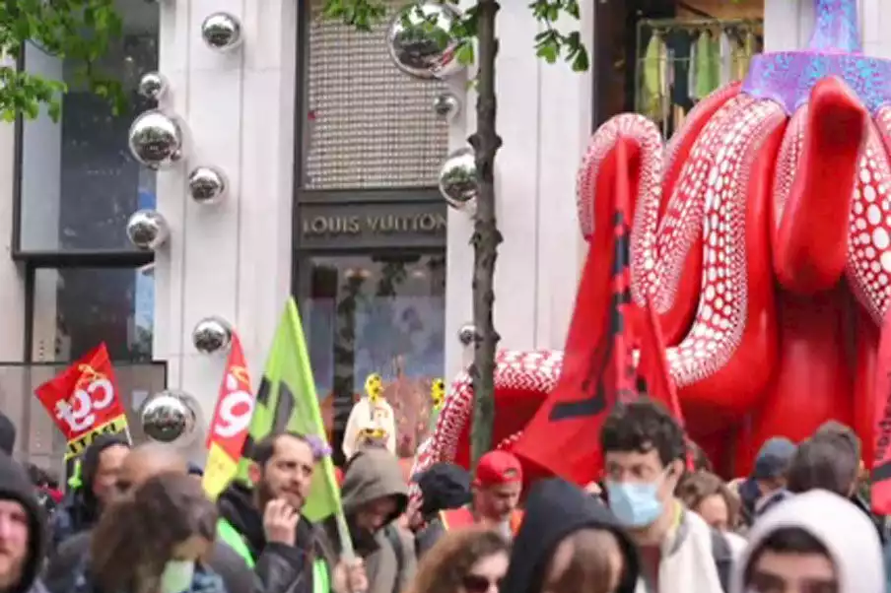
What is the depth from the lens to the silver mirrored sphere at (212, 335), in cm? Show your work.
Opposite edges: (191, 335), (232, 335)
Actual span across the view ≈ 30.3 cm
Span in pixels = 232 - 191 = 41 px
Focal length ≈ 3150 px
Distance = focal length * actual span / span in pixels = 3150 * 30.3 / 41 = 2327.9 cm
